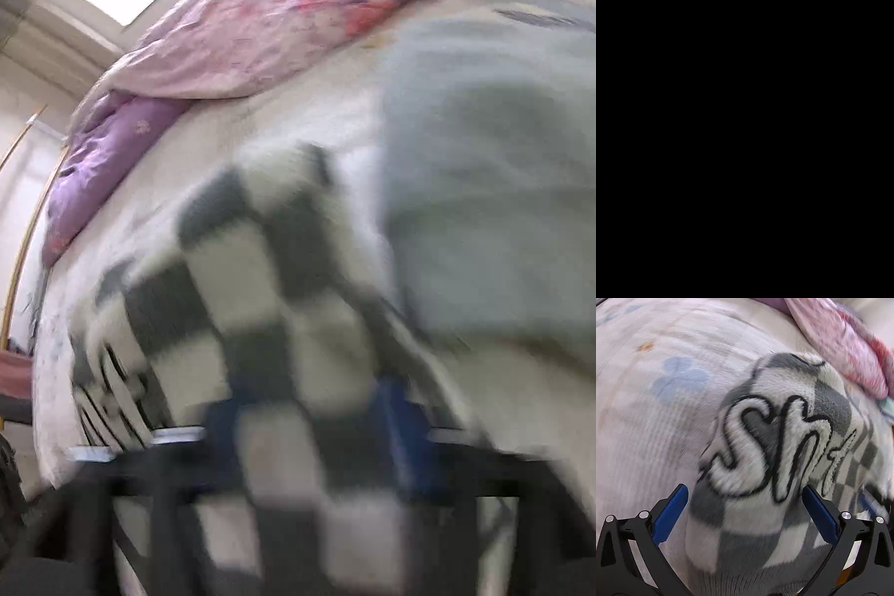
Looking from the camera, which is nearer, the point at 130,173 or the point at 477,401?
the point at 477,401

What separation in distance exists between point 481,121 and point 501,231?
55 millimetres

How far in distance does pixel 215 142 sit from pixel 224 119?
0.180 feet

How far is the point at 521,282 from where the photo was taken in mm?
104

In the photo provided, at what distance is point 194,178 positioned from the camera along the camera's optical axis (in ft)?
1.304

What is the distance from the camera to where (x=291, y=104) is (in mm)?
334

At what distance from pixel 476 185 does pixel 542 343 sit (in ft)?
0.339

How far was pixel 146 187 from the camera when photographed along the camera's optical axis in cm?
49.7

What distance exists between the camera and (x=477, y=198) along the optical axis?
113 mm

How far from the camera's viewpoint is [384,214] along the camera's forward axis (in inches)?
5.88

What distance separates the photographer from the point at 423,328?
13.7 centimetres

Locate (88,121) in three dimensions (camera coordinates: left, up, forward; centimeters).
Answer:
(75.8, 63.5, 76.7)

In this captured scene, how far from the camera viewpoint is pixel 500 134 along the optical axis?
0.333 ft

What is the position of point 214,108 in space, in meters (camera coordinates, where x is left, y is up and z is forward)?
(0.149, 0.333, 0.451)

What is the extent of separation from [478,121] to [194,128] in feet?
1.637

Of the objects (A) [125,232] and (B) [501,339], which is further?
(A) [125,232]

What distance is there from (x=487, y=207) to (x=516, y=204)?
0.014 m

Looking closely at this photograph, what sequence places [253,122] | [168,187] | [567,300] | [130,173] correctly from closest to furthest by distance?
[567,300], [253,122], [168,187], [130,173]

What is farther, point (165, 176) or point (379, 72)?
point (165, 176)

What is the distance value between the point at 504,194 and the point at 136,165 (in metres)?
0.719

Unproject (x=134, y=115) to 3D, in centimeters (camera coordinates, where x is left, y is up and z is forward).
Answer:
(37.0, 40.5, 52.0)

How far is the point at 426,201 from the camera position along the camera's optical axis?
0.425 ft

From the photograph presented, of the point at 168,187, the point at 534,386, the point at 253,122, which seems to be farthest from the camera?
the point at 168,187
